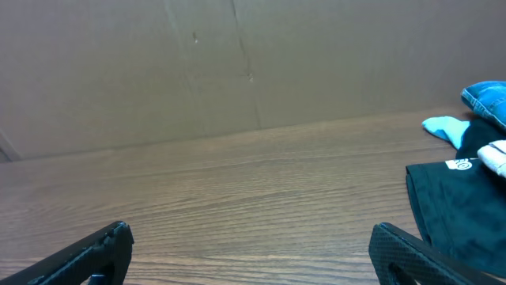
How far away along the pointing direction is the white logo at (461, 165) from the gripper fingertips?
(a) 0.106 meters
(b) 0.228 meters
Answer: b
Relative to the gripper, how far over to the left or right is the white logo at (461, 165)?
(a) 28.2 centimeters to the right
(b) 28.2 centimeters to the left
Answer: a
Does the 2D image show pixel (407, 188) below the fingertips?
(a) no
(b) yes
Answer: a
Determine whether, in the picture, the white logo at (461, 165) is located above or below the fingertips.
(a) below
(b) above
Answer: b
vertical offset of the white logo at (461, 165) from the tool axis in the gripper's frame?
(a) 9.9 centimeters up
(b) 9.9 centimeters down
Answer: b
